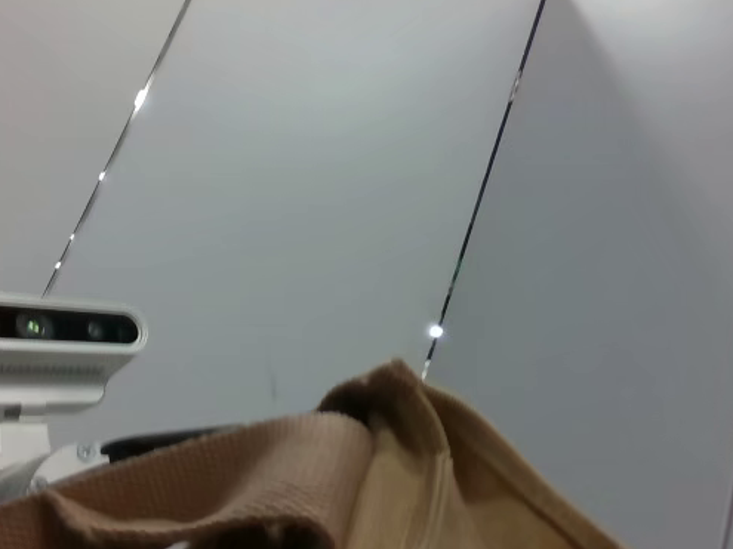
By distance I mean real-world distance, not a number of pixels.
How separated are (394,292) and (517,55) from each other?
1.235ft

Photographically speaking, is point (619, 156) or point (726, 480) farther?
point (619, 156)

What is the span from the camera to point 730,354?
67.7 cm

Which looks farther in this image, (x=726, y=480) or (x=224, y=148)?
(x=224, y=148)

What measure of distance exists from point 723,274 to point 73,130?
0.59m

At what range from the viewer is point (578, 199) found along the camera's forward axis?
0.93m

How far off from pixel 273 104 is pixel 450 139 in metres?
0.24

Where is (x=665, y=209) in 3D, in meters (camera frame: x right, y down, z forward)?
(0.267, -0.058, 0.814)

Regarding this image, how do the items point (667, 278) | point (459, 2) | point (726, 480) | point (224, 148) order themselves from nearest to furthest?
1. point (726, 480)
2. point (667, 278)
3. point (224, 148)
4. point (459, 2)

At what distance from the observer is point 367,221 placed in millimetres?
1019

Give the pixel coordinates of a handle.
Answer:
[216, 480]

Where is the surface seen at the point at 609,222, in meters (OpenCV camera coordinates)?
(0.234, -0.050, 0.872)

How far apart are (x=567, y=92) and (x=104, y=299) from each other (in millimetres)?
571

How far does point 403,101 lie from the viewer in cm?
106.6

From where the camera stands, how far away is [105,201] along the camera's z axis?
33.86 inches

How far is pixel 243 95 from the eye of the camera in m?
0.95

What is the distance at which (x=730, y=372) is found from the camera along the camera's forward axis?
66.9 cm

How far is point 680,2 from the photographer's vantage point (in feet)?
3.10
